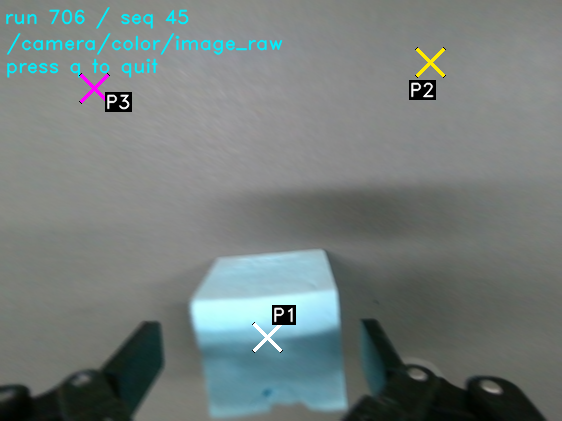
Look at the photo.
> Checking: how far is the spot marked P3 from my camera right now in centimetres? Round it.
It's about 18 cm away.
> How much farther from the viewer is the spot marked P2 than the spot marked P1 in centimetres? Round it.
Approximately 4 cm.
